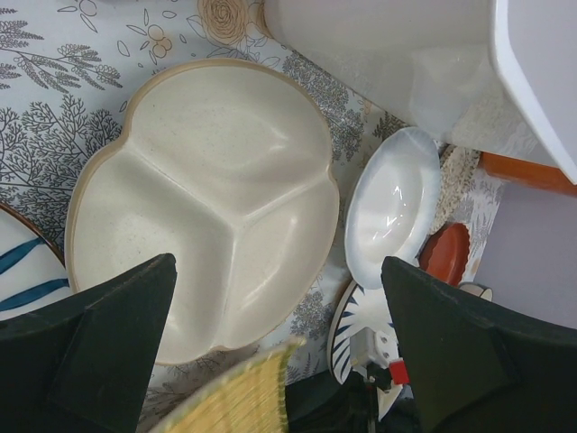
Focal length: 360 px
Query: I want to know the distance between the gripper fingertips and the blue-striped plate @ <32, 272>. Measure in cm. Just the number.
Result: 14.3
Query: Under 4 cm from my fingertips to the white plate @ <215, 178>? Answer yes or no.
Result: No
